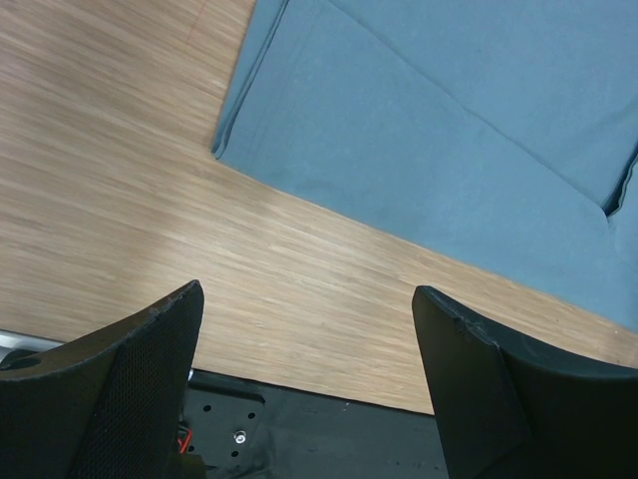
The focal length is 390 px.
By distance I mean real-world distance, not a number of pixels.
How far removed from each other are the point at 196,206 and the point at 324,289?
0.129 m

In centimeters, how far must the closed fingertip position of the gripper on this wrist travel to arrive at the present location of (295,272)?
18.3

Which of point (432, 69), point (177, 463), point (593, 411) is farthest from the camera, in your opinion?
point (432, 69)

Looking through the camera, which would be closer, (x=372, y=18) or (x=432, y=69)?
(x=372, y=18)

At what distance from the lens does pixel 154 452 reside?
10.0cm

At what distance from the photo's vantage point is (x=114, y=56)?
0.820 ft

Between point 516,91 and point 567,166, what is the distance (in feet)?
0.340

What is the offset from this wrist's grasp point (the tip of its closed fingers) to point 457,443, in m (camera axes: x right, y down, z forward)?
(0.040, 0.036, -0.045)

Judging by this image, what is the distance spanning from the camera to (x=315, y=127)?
0.996ft

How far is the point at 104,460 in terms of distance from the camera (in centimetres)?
7.6

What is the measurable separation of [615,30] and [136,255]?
18.80 inches

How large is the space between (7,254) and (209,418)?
19.8 centimetres

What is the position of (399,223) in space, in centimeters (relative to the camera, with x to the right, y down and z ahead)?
(7.1, -1.7, 35.0)

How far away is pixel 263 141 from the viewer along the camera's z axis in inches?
11.51

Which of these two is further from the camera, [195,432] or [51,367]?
[195,432]

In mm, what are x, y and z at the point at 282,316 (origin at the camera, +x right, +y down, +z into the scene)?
(-32, 65, 338)

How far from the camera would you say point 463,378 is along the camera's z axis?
0.100 meters

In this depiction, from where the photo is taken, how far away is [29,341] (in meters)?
0.277

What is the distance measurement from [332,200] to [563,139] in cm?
25.0

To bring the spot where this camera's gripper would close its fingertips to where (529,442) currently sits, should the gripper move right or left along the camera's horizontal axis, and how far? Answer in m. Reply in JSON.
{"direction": "right", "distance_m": 0.041}

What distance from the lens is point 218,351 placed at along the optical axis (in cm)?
32.8

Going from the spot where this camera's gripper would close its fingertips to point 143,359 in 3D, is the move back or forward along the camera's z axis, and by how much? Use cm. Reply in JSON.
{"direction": "back", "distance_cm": 5.6}

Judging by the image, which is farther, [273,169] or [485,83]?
[485,83]

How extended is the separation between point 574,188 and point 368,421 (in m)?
0.323

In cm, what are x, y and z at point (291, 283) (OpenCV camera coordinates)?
(-2.4, 3.6, 33.3)

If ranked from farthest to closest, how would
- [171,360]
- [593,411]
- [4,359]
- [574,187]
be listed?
[574,187] > [4,359] > [171,360] > [593,411]

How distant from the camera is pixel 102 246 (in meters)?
0.277
